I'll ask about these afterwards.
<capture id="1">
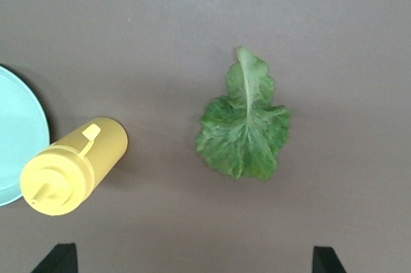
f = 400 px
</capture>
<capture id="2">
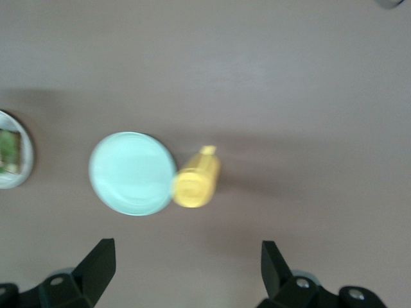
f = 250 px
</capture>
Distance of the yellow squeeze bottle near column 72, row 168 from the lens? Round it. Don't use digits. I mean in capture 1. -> Thirty-six centimetres
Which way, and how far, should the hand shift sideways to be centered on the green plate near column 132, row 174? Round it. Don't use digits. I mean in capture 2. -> Left sixteen centimetres
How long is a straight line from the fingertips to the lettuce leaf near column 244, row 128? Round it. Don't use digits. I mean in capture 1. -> Thirty-five centimetres
